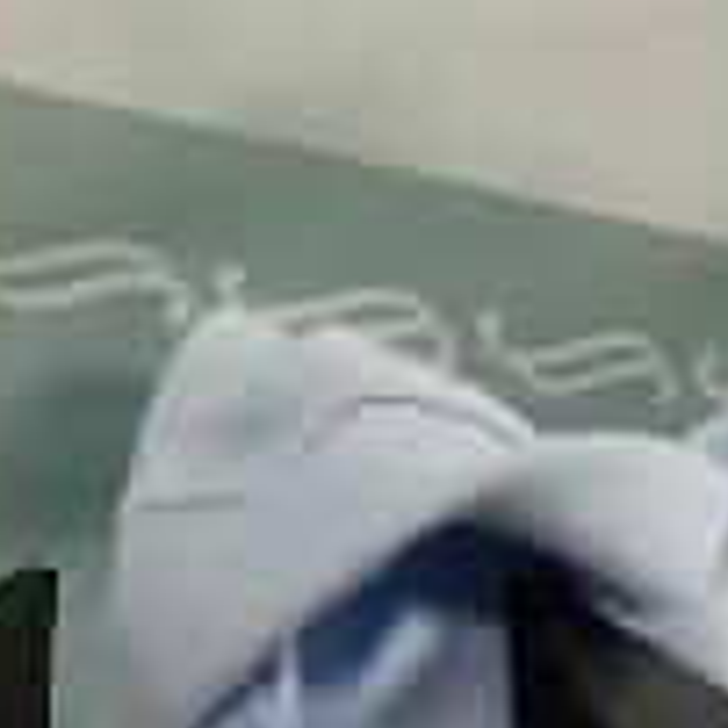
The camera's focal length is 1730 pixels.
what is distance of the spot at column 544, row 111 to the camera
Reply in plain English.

8 in, roughly.

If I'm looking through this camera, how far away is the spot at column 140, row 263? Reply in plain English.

Maybe 7 in.

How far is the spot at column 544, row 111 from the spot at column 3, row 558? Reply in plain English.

Close to 3 in.

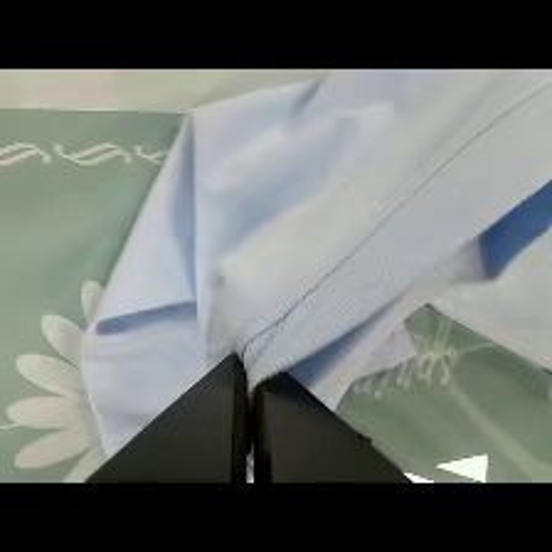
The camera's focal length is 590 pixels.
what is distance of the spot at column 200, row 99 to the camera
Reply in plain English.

11 in, roughly.

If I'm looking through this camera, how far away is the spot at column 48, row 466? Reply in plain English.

Maybe 10 in.

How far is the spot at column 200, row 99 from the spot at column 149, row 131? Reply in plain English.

Close to 1 in.

